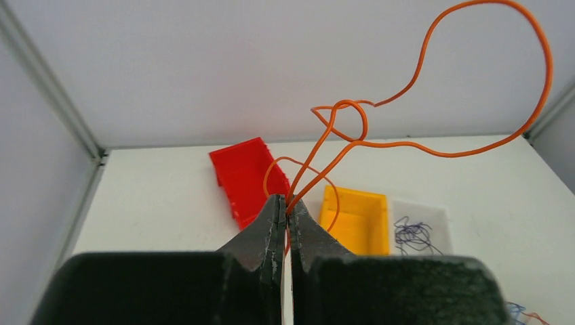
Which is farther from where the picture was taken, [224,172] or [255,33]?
[224,172]

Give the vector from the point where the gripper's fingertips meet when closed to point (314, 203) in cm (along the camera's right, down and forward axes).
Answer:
(5.5, 6.8, 49.4)

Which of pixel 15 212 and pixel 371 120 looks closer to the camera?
pixel 15 212

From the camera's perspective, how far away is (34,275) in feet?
1.753

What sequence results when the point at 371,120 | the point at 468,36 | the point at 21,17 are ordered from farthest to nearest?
the point at 371,120 > the point at 468,36 > the point at 21,17

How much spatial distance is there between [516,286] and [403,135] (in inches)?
16.81

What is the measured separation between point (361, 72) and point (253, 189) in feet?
1.159

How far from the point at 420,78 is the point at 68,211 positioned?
2.755 feet

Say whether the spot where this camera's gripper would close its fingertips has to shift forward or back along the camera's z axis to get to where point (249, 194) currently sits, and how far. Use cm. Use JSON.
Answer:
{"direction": "forward", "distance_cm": 49.7}

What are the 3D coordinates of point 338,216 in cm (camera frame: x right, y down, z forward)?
(10.1, 10.9, 61.3)

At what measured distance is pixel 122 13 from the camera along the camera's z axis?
20.07 inches

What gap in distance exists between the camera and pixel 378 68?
641mm

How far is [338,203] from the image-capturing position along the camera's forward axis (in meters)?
0.595

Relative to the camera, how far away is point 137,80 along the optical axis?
2.008 feet

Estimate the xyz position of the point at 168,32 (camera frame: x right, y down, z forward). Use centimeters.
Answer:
(-22.6, -24.7, 54.1)

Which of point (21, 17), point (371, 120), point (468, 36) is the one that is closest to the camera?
point (21, 17)

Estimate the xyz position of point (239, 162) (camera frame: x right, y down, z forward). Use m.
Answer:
(-0.115, -0.004, 0.671)

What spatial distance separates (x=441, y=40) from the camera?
1.969ft

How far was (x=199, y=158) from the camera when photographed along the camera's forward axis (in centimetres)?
72.2

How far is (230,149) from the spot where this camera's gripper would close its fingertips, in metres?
0.497

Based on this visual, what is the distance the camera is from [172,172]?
68.7 cm

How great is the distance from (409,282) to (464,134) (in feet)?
3.075

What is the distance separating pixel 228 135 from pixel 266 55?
0.245m

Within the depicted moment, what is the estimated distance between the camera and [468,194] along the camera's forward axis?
2.197ft

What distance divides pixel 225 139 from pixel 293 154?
183mm

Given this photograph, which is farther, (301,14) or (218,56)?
(218,56)

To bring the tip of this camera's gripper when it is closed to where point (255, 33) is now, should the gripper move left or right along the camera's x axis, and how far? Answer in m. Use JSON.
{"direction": "left", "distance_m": 0.063}
